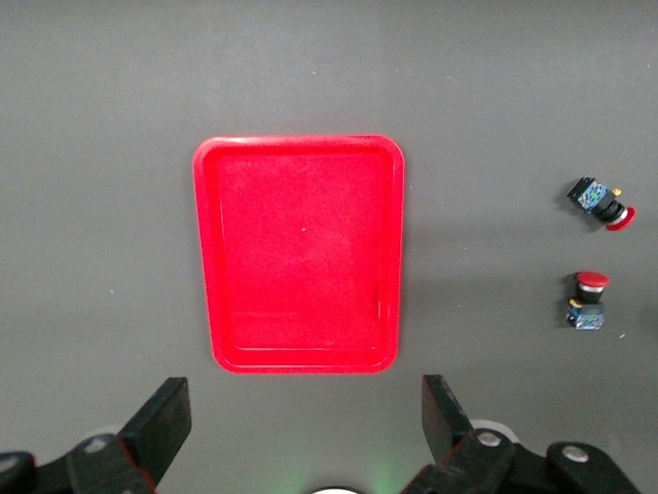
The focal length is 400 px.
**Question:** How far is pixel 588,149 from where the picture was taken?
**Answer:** roughly 512 millimeters

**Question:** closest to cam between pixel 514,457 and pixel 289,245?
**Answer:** pixel 514,457

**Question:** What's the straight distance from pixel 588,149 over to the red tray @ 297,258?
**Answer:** roughly 409 millimeters

